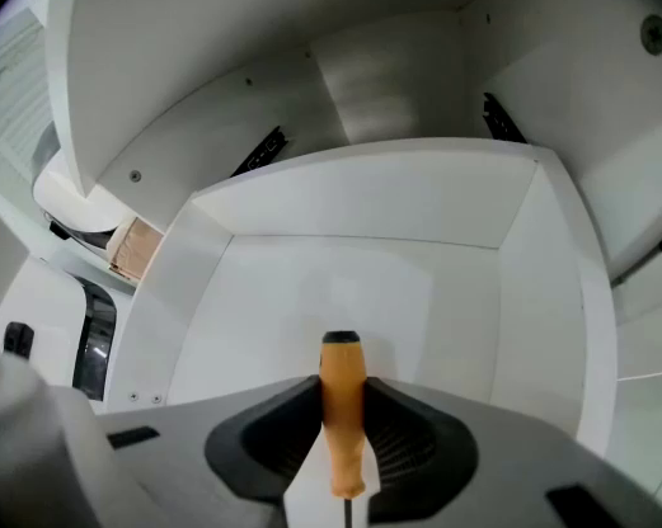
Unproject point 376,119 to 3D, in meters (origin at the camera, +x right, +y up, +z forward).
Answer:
(0.131, 0.441, 0.508)

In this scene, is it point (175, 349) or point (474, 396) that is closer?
point (474, 396)

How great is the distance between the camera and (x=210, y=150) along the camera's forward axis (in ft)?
0.809

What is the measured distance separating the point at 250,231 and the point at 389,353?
0.699ft

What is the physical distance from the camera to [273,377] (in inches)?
5.70

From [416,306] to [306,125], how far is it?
1.582ft

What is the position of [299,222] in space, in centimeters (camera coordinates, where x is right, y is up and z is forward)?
(-3.1, 4.1, 18.8)

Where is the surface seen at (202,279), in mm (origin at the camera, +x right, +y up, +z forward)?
(-176, -19, 238)

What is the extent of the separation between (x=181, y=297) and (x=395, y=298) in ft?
0.833

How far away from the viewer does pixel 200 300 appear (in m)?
0.235

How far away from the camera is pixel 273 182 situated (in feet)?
0.483

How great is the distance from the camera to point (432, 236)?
0.454 feet

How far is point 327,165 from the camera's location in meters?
0.118

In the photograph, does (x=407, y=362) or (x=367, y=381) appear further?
(x=407, y=362)

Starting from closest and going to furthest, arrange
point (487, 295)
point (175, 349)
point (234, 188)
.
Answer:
point (487, 295) → point (234, 188) → point (175, 349)

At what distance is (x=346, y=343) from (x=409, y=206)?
0.319 feet

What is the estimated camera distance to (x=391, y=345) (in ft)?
0.402

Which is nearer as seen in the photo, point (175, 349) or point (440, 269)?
point (440, 269)

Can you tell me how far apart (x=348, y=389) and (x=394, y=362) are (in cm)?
4.4

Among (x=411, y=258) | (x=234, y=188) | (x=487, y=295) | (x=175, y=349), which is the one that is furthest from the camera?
(x=175, y=349)

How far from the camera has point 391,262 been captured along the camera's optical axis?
15.3cm

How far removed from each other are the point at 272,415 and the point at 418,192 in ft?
0.452

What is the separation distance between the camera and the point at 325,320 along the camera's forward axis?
0.152 meters
